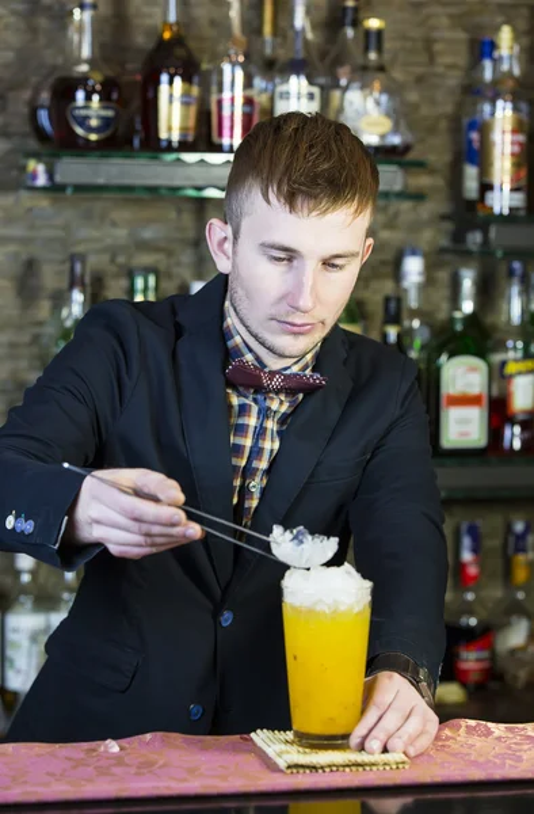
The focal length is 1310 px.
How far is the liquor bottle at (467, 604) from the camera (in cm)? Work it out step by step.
Edge pixels: (477, 522), (463, 687)
Actual size ≈ 35.8 cm
Size in pixels = √((477 - 463)² + (687 - 522)²) = 166 px
Distance from the camera = focal length · actual size / size in pixels = 1310 · 35.8 / 166 = 282.5 cm
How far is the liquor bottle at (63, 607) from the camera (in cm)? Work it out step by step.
Edge pixels: (73, 571), (50, 634)
Actual size ≈ 14.4 cm
Size in pixels = √((73 - 50)² + (634 - 571)²) = 67 px
Distance from the camera = focal length · actual size / size in pixels = 1310 · 14.4 / 67 = 281.6 cm
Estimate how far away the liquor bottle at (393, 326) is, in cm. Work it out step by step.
Edge pixels: (391, 295), (392, 347)
Actual size ≈ 11.1 cm
Size in pixels = √((392 - 391)² + (347 - 295)²) = 52 px
Distance from the camera = focal length · actual size / size in pixels = 1310 · 11.1 / 52 = 279.6 cm
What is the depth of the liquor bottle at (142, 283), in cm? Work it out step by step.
Edge pixels: (143, 267), (143, 301)
Actual size ≈ 6.9 cm
Size in pixels = 301 - 267 = 34 px
Distance from the camera = focal length · actual size / size in pixels = 1310 · 6.9 / 34 = 265.9 cm
